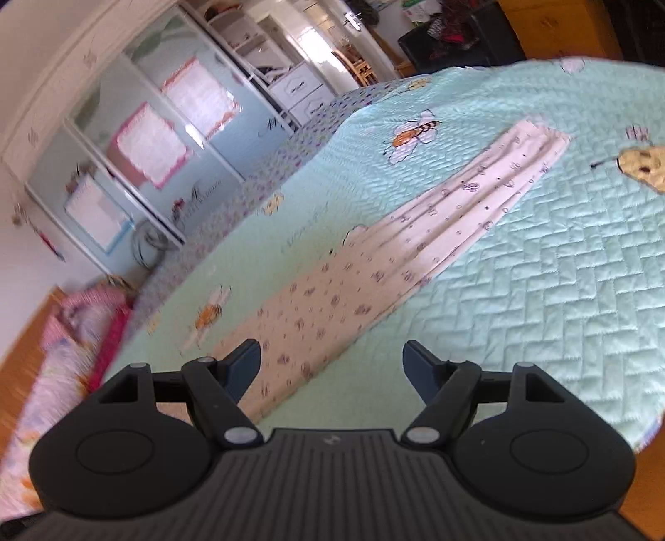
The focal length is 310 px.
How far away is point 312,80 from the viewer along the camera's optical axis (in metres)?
2.074

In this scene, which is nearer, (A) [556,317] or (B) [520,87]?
(A) [556,317]

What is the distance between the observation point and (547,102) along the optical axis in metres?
0.323

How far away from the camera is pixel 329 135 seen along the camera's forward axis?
0.991 meters

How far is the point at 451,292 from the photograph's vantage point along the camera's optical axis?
10.18 inches

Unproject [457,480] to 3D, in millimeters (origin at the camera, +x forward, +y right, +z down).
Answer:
(43, 22, 37)

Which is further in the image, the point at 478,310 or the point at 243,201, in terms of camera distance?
the point at 243,201

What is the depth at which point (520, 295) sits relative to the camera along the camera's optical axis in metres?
0.208

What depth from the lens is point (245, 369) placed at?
4.35 inches

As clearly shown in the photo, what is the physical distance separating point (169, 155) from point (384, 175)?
2163 mm

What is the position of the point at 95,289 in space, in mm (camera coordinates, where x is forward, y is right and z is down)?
(1272, -1252, 94)

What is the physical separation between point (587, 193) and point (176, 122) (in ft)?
8.139

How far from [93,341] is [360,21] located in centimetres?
279.4

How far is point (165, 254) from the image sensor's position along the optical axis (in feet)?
7.663

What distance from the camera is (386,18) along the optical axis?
195.2 cm

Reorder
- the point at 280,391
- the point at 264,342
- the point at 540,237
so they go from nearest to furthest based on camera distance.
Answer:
the point at 540,237
the point at 280,391
the point at 264,342

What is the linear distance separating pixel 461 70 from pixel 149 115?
7.288ft

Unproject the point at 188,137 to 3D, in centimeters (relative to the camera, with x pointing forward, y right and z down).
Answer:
(202.5, -110.9, -101.5)

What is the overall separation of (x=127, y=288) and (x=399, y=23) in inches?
108.29

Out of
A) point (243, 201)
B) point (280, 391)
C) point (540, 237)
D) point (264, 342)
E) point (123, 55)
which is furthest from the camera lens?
point (123, 55)

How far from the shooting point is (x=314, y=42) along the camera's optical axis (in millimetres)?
2445

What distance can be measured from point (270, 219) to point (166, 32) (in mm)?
2200

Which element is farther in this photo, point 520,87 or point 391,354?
point 520,87
